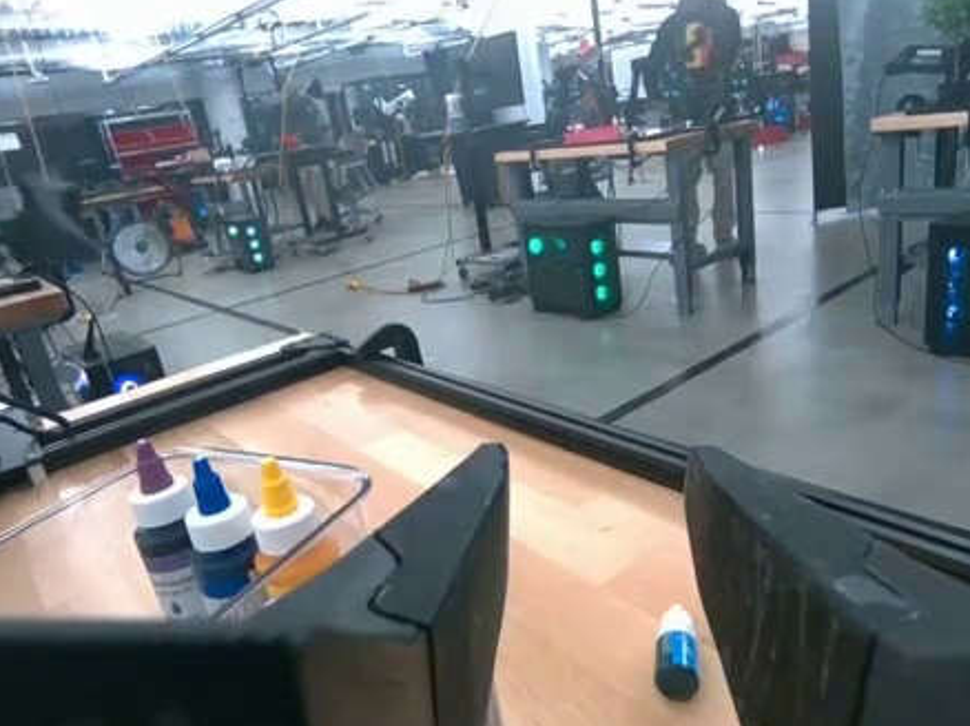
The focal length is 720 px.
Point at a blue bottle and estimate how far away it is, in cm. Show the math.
Pixel: (220, 519)
Opposite edges: (193, 542), (252, 533)
Apparent size = √((252 − 193)² + (542 − 533)²) = 60 px
Actual size ≈ 2.6 cm
Distance from the camera = focal length × actual size ÷ apparent size = 720 × 2.6 ÷ 60 = 31.2 cm
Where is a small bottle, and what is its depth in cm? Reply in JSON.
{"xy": [289, 519], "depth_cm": 30.2}
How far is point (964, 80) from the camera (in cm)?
244.1
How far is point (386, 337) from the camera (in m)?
0.774
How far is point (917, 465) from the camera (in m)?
1.936
